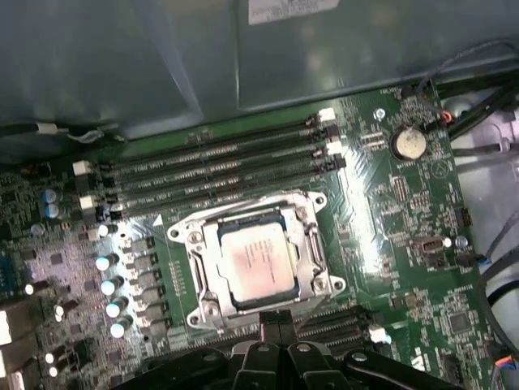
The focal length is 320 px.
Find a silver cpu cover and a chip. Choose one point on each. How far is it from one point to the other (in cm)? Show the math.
Silver cpu cover: at (255, 252), depth: about 19.6 cm
Chip: at (460, 322), depth: about 21.1 cm
Difference in the image plane: about 14.5 cm
Depth difference = 21.1 - 19.6 = 1.5 cm
Straight-line distance = sqrt(difference in the image plane^2 + depth difference^2) = sqrt(14.5^2 + 1.5^2) = 14.6 cm
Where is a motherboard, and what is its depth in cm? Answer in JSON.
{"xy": [150, 247], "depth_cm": 19.9}
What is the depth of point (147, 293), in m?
0.193
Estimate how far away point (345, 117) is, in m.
0.210
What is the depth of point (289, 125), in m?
0.204
